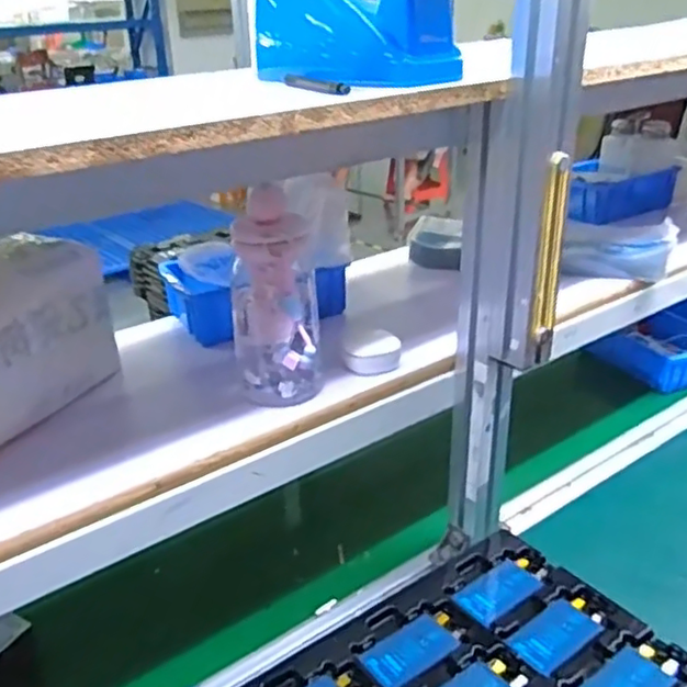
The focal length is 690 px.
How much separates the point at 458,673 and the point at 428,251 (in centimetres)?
52.8

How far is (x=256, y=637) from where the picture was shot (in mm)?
673

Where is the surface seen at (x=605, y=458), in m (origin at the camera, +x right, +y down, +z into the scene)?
(0.330, 0.145, 0.915)

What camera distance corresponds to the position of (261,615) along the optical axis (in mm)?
699

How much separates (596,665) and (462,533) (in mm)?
198

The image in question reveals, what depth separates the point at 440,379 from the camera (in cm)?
69.8

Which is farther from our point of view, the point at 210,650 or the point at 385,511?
the point at 385,511

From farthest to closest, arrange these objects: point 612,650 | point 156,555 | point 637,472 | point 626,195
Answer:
1. point 626,195
2. point 637,472
3. point 156,555
4. point 612,650

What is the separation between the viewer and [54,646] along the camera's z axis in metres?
0.66

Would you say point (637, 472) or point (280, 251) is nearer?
point (280, 251)

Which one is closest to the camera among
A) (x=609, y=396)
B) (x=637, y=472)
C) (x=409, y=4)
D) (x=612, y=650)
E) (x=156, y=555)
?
(x=409, y=4)

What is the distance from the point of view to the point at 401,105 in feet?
1.63

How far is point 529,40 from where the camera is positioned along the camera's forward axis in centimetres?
52.6

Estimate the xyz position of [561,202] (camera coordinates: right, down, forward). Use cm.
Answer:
(17.5, -11.5, 57.5)

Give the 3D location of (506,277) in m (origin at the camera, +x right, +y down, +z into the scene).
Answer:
(0.142, -0.059, 0.622)

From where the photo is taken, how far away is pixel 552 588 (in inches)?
25.51

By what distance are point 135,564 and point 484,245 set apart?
1.592ft

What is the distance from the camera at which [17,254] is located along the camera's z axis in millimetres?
600

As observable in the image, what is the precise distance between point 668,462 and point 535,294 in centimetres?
42.6

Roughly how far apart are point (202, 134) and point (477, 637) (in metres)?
0.47

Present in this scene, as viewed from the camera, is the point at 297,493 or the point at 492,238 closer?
the point at 492,238

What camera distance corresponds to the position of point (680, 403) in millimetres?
1046

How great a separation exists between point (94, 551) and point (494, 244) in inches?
16.37
